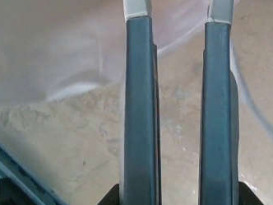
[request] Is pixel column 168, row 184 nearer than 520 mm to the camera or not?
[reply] Yes
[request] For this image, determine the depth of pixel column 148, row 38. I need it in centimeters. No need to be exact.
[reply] 9
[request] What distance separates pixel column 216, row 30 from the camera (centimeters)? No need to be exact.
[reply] 9
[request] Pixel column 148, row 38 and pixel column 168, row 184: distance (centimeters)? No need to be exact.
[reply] 25
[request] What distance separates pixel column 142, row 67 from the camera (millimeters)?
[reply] 86
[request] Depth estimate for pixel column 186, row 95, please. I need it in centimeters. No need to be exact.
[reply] 30
